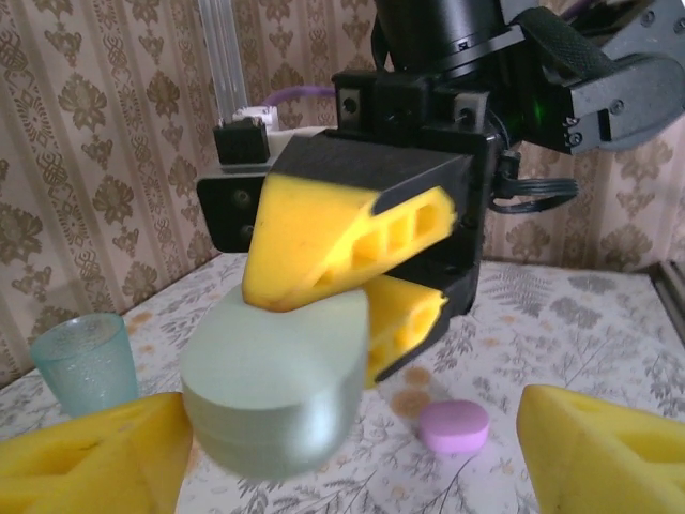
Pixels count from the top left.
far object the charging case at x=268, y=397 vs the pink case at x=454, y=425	the pink case
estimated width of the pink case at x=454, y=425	6 centimetres
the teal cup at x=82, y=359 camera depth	35 centimetres
